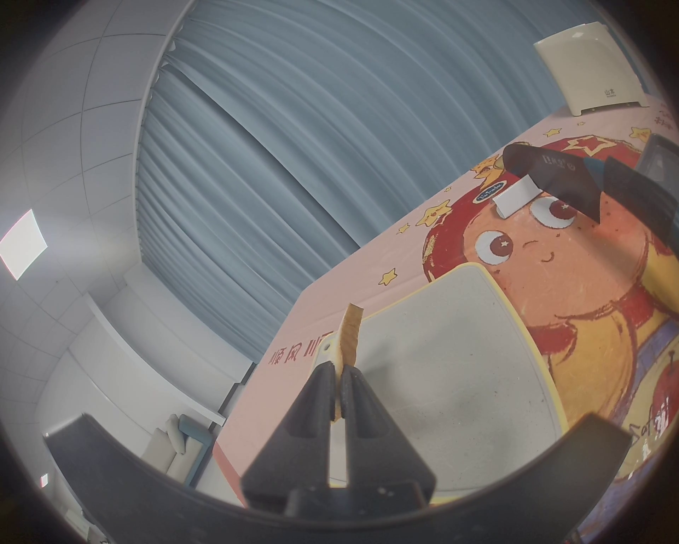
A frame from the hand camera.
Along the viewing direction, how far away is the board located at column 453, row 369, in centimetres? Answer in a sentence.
Relative to the camera, the board located at column 453, row 369 sits at a depth of 11.2 cm.
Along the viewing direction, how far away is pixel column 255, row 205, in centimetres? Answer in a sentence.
Relative to the camera, pixel column 255, row 205 sits at a depth of 110.4 cm.
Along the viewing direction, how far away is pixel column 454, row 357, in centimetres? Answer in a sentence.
Relative to the camera, pixel column 454, row 357 sits at a depth of 11.9 cm.
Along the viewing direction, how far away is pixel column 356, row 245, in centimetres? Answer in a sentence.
Relative to the camera, pixel column 356, row 245 sits at a depth of 107.0 cm.
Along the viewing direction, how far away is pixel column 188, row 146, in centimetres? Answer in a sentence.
Relative to the camera, pixel column 188, row 146 sits at a depth of 94.4 cm.
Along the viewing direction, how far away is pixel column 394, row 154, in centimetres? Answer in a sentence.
Relative to the camera, pixel column 394, row 154 sits at a depth of 74.3 cm.
